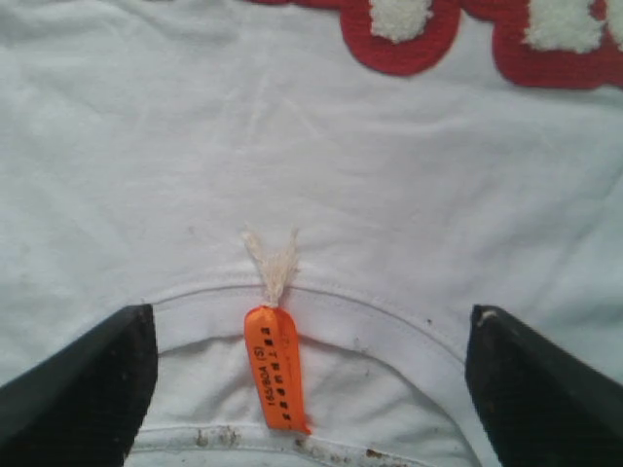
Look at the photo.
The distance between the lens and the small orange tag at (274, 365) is seventeen centimetres.
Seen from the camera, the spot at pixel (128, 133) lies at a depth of seventeen centimetres.
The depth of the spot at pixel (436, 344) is seventeen centimetres.
